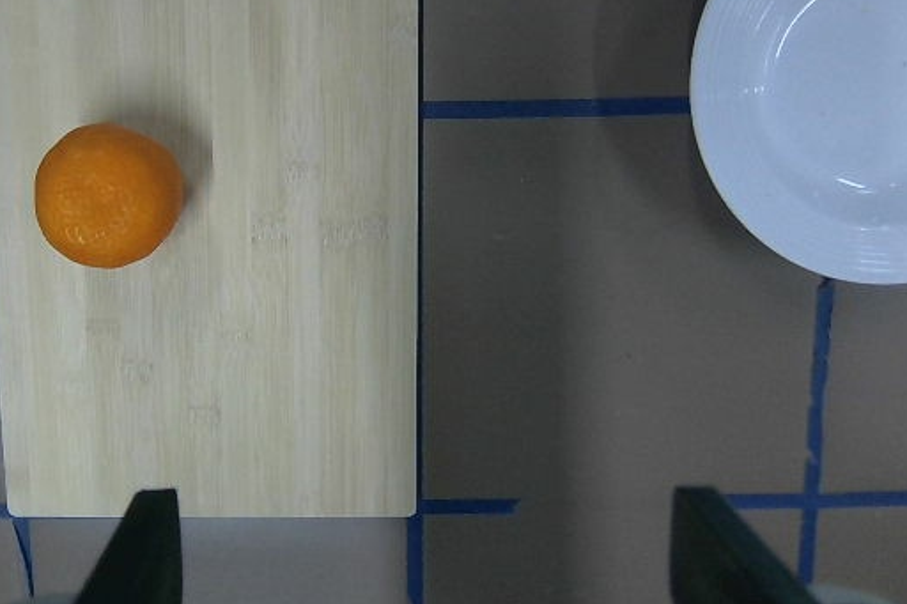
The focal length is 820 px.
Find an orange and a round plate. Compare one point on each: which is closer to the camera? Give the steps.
Orange: at (108, 183), depth ≈ 39.3 cm
Round plate: at (805, 50), depth ≈ 45.5 cm
Depths: 39.3 < 45.5
Closer: orange
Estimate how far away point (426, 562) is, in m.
0.505
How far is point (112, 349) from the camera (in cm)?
47.2
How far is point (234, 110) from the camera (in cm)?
45.1
